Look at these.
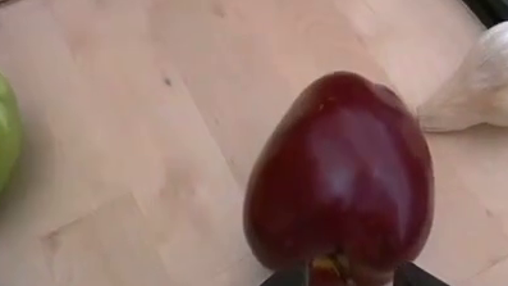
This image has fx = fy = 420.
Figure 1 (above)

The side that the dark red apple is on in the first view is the right.
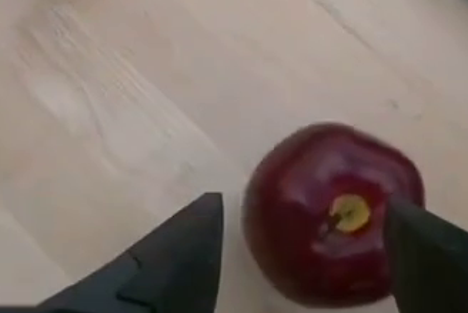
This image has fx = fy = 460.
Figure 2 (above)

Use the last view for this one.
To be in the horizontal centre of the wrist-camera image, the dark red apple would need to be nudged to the left.
